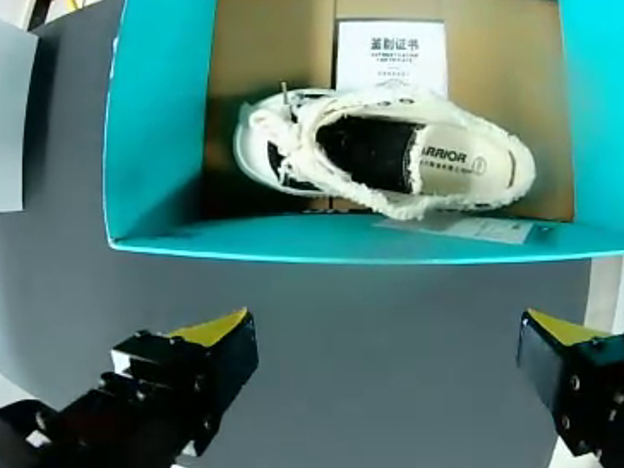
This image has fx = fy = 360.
Q1. Could you estimate how far the white card near (390,60) is from the camera? (in mm)
A1. around 321 millimeters

Q2. Estimate the camera's range to point (595,285). (in mm)
A2. around 976 millimeters

Q3. Camera-to-point (378,218) range? (in mm)
A3. around 306 millimeters

Q4. Looking at this photo, what's the depth of point (357,227)? (in mm)
A4. around 268 millimeters

Q5. Please report the distance between the lens and point (522,177). (in mm)
A5. around 258 millimeters

